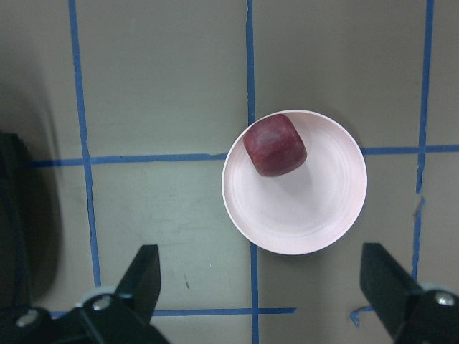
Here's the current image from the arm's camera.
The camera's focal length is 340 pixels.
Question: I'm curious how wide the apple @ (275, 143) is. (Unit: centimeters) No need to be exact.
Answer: 6 centimeters

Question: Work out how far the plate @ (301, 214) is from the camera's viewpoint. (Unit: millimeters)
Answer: 481 millimeters

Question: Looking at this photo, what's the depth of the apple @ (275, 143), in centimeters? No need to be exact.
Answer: 40 centimeters

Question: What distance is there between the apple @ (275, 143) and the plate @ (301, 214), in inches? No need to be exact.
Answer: 5 inches

